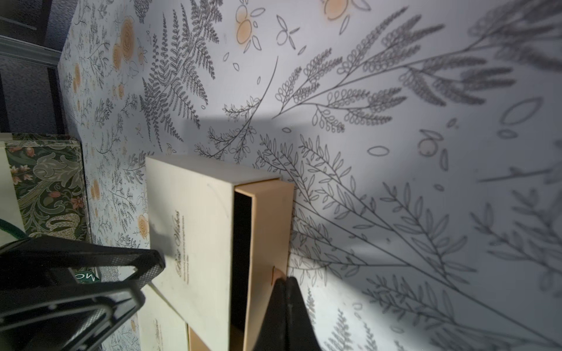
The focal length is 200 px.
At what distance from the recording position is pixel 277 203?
0.311 feet

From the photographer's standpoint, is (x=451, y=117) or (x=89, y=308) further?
(x=89, y=308)

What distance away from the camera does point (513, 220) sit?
61mm

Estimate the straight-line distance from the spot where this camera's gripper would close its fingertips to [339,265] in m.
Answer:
0.03

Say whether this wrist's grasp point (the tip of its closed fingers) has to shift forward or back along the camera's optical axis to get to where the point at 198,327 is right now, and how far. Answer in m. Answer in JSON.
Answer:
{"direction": "forward", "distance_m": 0.019}

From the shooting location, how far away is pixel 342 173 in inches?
3.56

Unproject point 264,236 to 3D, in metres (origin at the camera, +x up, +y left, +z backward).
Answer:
(-0.025, 0.009, -0.091)

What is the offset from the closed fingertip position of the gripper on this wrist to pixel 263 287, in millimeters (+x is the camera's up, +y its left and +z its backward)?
(0, 10, -1)

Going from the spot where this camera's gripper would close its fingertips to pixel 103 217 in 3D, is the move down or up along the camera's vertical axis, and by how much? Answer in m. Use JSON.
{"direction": "down", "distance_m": 0.024}

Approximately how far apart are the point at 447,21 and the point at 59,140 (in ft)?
2.07

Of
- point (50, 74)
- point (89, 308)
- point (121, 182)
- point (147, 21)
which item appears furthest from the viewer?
point (50, 74)

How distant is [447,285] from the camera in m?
0.07

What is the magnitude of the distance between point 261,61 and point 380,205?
0.09 metres

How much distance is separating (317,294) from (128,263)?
0.388 feet

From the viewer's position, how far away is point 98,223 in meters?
0.42

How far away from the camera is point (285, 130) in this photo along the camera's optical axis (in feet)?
0.35

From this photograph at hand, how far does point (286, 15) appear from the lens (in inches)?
3.85

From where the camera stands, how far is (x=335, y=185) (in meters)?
0.09

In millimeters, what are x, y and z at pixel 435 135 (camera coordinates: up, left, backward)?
(14, -53, -69)

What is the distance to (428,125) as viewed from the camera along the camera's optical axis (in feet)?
0.23

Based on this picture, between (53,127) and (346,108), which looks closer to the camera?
(346,108)

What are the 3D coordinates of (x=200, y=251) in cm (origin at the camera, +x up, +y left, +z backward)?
(-3.7, 4.4, -10.5)

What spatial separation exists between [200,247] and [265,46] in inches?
4.20

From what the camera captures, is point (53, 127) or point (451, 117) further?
point (53, 127)

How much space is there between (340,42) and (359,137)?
3.9 centimetres

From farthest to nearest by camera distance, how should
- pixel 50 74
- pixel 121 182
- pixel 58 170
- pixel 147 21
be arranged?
1. pixel 50 74
2. pixel 58 170
3. pixel 121 182
4. pixel 147 21

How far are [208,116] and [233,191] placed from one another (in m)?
0.08
